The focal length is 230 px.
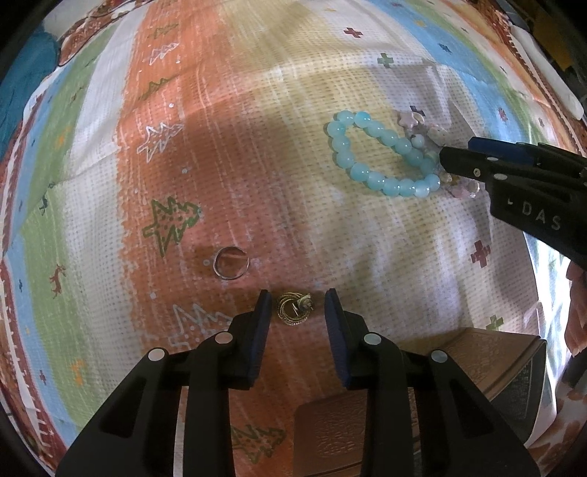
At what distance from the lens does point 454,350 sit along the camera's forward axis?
106mm

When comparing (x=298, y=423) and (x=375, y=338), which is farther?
(x=298, y=423)

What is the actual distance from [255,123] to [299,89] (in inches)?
1.68

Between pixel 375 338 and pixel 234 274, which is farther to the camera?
pixel 234 274

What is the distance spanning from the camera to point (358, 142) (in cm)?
13.0

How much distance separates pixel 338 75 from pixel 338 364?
183 millimetres

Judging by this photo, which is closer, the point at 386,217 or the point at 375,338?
the point at 375,338

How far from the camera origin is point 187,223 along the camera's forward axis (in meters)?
0.121

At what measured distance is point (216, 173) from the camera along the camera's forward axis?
0.127 metres

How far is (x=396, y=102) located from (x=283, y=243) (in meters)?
0.134

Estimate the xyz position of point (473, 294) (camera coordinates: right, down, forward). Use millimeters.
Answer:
(124, 37, 120)

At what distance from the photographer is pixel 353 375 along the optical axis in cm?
6.3

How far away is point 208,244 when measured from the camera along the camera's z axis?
0.393ft

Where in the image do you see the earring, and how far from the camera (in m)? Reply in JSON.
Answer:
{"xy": [294, 312], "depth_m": 0.117}

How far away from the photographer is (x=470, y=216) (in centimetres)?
12.5

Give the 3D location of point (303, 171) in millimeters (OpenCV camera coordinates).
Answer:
(4, -42, 128)

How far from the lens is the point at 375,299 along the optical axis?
0.393 ft

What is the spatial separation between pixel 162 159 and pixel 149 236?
2.09 inches
